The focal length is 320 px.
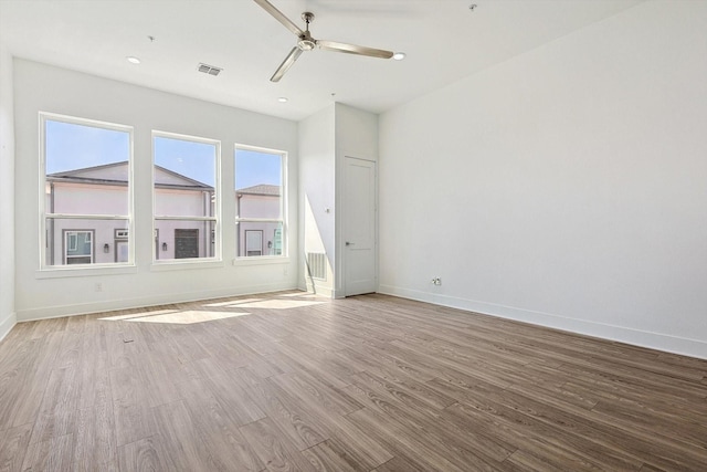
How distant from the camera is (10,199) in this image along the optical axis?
3.82 m

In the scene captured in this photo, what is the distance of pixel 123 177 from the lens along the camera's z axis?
477cm

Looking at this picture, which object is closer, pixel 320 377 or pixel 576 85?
pixel 320 377

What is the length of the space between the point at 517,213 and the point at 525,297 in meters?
1.04

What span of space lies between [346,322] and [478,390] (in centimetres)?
201

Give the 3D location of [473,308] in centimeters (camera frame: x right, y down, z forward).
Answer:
(167, 101, 450)

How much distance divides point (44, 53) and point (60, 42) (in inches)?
18.3

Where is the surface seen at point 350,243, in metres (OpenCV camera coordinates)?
(-0.05, 0.13, 5.64)

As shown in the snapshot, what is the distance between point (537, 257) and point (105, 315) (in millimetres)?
5592

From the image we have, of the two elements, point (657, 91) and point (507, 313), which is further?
point (507, 313)

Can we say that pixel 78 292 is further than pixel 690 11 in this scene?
Yes

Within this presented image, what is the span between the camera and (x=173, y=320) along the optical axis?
4.11m

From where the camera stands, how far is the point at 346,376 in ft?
8.18

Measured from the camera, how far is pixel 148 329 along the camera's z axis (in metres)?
3.70

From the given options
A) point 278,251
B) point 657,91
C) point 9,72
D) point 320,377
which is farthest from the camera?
point 278,251

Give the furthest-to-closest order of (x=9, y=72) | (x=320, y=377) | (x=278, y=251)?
(x=278, y=251), (x=9, y=72), (x=320, y=377)

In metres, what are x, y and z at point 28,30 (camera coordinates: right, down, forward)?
(-3.45, -2.18, 3.43)

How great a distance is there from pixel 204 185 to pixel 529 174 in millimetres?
4914

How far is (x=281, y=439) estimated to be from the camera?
1.73 m

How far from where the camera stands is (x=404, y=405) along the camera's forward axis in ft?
6.77

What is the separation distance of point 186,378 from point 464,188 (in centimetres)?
401

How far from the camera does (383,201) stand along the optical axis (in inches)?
233

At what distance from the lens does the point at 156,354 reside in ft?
9.71
